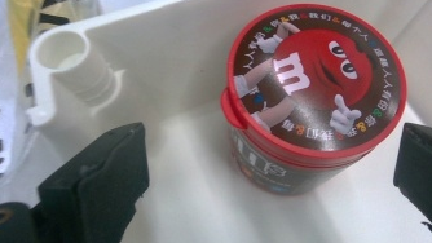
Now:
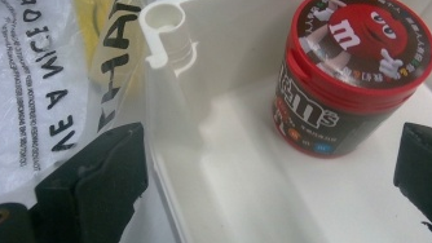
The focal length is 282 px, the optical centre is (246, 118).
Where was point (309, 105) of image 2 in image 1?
[252, 153]
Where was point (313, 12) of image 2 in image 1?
[257, 40]
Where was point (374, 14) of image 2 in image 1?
[333, 45]
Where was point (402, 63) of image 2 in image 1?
[361, 115]
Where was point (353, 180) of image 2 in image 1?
[315, 221]
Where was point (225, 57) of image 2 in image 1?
[167, 81]
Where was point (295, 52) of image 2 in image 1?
[230, 93]
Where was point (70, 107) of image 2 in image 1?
[0, 130]
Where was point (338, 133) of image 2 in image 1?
[290, 181]
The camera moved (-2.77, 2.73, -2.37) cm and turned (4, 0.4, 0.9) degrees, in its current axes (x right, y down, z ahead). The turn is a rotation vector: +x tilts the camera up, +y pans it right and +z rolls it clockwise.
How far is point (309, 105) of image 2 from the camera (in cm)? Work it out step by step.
Same point in image 1: (252, 153)
Lens distortion: small
Without the rotation = (252, 153) rotated by (-4, -0.4, -0.9) degrees = (251, 173)
Parallax in y = 173 − 105 = 68 px
Pixels from centre = 173 − 118 = 55 px
Depth = (focal length × move down − pixels from centre × move ahead) / parallax = (282 × 2.73 − 55 × (-2.37)) / 68 = (769.86 − (-130.35)) / 68 = 900.21 / 68 = 13.2 cm
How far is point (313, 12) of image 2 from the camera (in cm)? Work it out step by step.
Same point in image 1: (257, 40)
Lens distortion: small
Without the rotation = (257, 40) rotated by (-4, -0.4, -0.9) degrees = (254, 61)
Parallax in x = 254 − 313 = -59 px
Pixels from centre = 254 − 246 = 8 px
Depth = (focal length × move right − pixels from centre × move ahead) / parallax = (282 × (-2.77) − 8 × (-2.37)) / (-59) = (-781.14 − (-18.96)) / (-59) = -762.18 / (-59) = 12.9 cm
